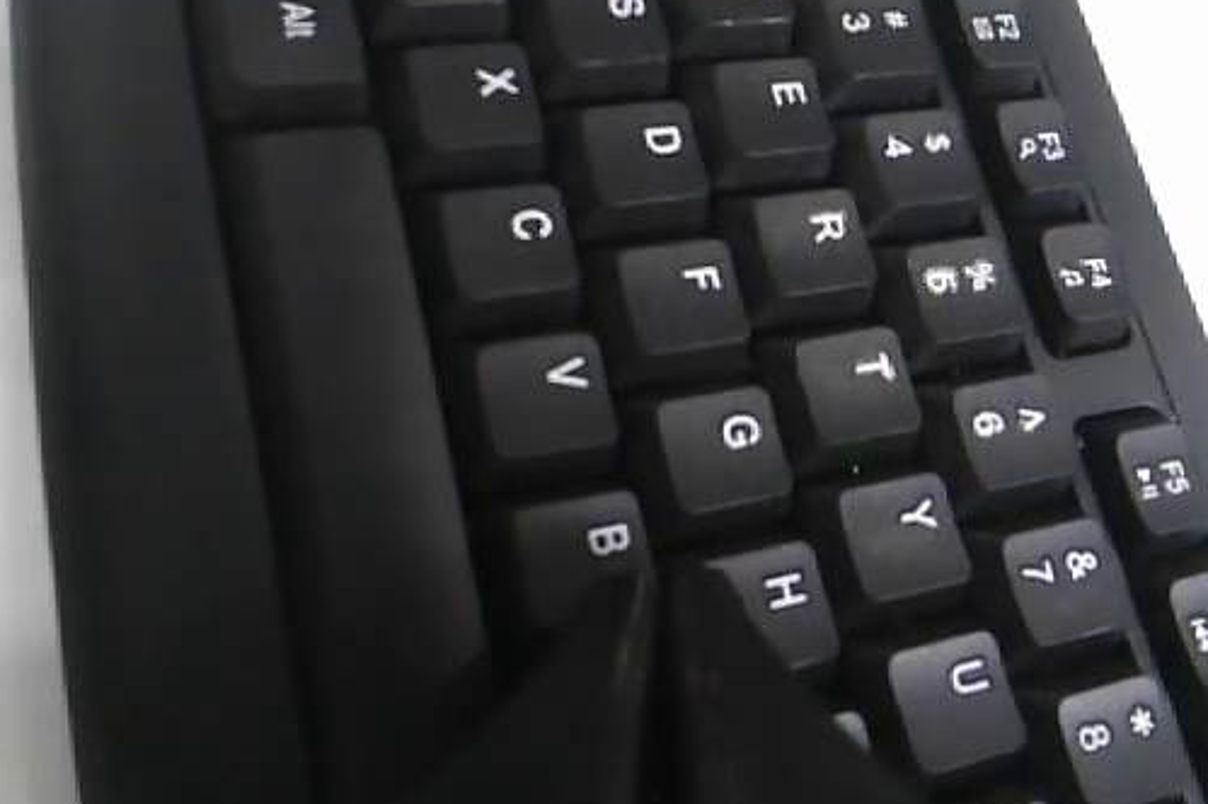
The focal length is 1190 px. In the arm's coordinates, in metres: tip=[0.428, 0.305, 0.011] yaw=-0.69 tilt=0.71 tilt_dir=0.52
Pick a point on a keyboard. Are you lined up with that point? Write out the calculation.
Keyboard: at (536, 228)
Going straight down, the gripper lands at: (640, 720)
Offset right in the image ≈ -0.013 m
Offset up in the image ≈ 0.054 m
Image right, in the arm's axes = (cos(yaw), sin(yaw)) = (cos(-0.69), sin(-0.69)) = (0.771, -0.637)
Image up, in the arm's axes = (-sin(yaw), cos(yaw)) = (0.637, 0.771)
Move = offset right × image right + offset up × image up = -0.013 × (0.771, -0.637) + 0.054 × (0.637, 0.771) = (0.024, 0.050) m
Goal = tip + move = (0.428, 0.305) + (0.024, 0.050) = (0.452, 0.355) m
Length of the move = √(0.024² + 0.050²) = 0.055 m
Lined up (within 0.02 m)? 0.055 ≥ 0.02, so no
